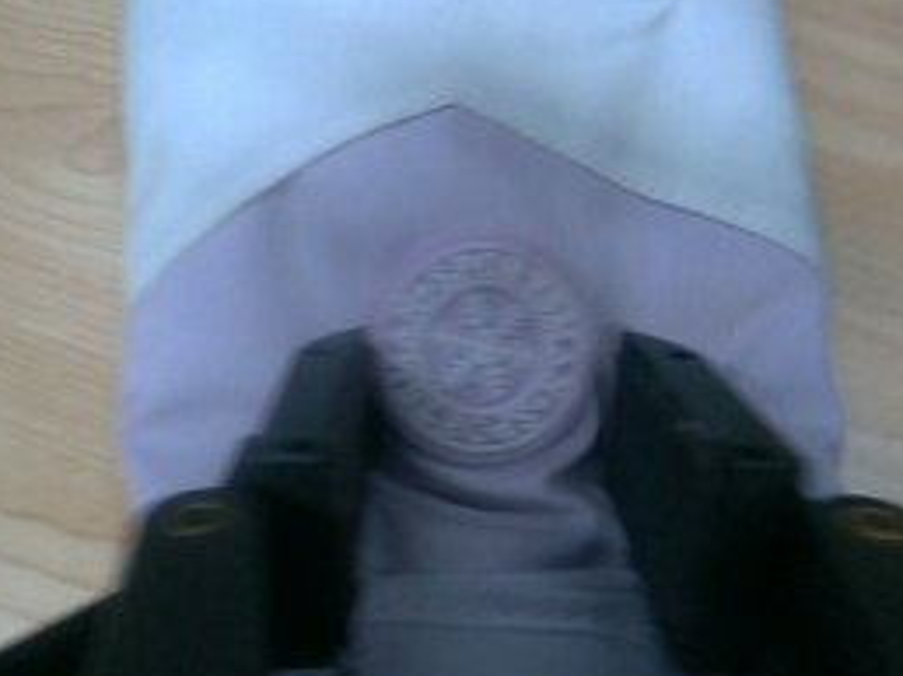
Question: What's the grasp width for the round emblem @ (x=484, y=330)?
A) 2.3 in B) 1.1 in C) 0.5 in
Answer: B

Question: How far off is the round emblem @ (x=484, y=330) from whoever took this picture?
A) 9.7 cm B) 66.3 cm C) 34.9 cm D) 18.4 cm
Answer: A

